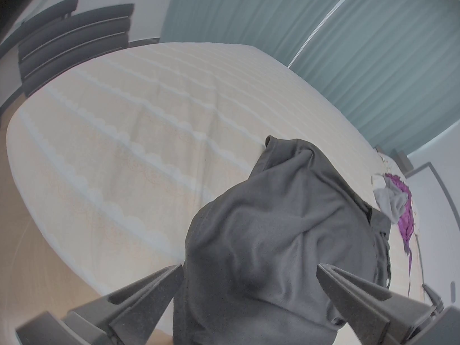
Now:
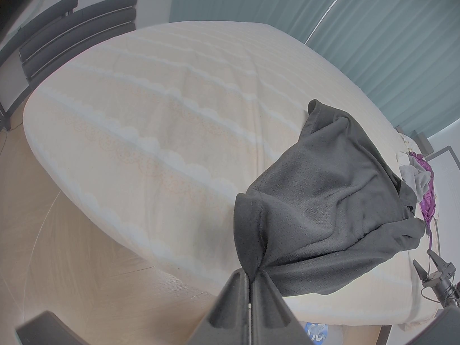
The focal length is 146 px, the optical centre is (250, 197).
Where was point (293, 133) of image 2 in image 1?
[242, 173]
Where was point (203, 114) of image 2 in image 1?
[147, 161]
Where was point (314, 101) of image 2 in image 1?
[269, 137]
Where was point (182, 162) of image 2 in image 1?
[121, 214]
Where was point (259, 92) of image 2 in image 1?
[213, 129]
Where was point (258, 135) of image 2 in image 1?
[199, 181]
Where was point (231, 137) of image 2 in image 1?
[171, 185]
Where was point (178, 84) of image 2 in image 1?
[130, 126]
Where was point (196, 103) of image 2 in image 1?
[143, 148]
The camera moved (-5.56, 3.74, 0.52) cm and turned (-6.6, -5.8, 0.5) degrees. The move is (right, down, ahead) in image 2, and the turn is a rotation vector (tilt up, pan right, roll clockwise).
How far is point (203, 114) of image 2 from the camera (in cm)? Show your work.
Match in image 1: (147, 161)
Lens distortion: too large to triangulate
Depth by eye ~ 15.4 cm
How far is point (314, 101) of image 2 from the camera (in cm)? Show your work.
Match in image 1: (269, 137)
Lens distortion: too large to triangulate
Depth by eye ~ 20.7 cm
